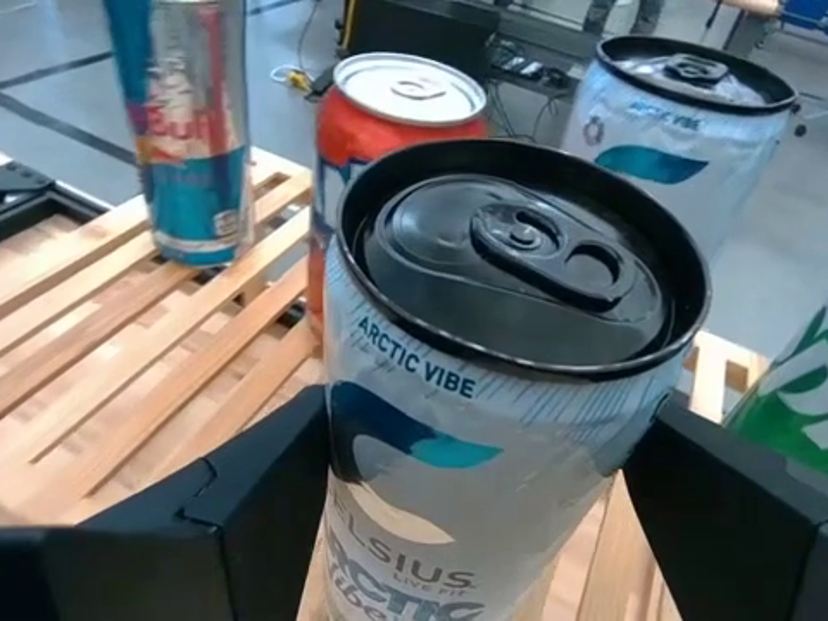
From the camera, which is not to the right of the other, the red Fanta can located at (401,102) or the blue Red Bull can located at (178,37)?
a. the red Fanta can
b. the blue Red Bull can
b
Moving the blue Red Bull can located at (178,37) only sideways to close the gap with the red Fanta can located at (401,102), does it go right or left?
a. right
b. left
a
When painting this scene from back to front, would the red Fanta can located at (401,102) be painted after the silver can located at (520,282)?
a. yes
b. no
b
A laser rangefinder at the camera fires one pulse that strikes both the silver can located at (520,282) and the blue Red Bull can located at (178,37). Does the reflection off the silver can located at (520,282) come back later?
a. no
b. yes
a
